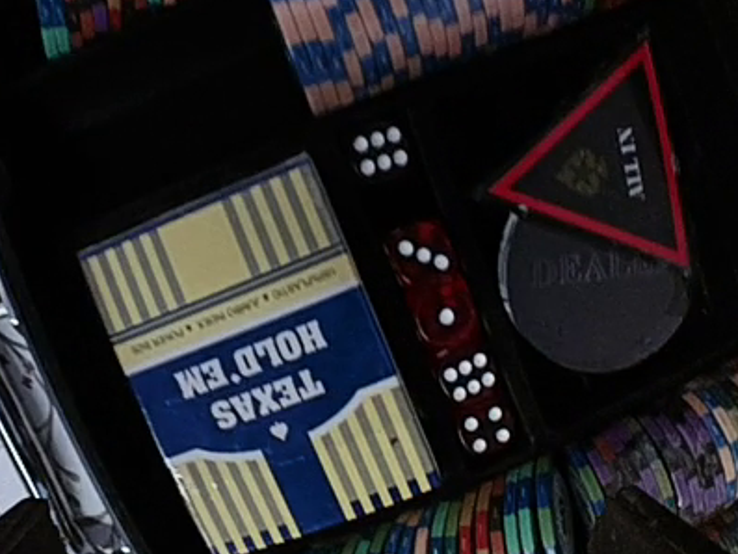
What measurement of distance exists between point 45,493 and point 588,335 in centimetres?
17.1

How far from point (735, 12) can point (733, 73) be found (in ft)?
0.055

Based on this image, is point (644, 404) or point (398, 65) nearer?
point (398, 65)

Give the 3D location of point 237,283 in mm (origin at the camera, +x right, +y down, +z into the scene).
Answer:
(-32, 2, 152)

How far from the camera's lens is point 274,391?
0.505 feet

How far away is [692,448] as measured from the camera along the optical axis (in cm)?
14.8

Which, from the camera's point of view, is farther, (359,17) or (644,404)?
(644,404)

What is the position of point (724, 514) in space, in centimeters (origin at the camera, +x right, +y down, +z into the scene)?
(10.7, 7.3, 16.2)

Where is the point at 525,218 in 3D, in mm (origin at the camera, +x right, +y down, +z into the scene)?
(41, -15, 163)

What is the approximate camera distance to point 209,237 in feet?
0.494

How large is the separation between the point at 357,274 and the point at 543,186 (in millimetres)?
51

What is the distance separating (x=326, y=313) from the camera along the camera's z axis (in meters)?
0.153

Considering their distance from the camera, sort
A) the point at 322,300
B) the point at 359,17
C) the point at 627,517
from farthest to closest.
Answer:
1. the point at 322,300
2. the point at 359,17
3. the point at 627,517

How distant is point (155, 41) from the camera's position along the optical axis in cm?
15.1

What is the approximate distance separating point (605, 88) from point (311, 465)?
122mm

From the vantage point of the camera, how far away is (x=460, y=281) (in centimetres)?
16.2

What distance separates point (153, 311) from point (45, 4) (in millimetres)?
81

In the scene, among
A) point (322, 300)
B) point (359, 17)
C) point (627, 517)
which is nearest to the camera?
point (627, 517)

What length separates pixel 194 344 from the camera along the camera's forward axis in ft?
0.501

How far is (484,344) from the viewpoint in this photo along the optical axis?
0.546ft

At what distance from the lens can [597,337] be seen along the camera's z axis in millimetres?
171

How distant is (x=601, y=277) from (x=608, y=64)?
5.8 centimetres

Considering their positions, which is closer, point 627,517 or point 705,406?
point 627,517
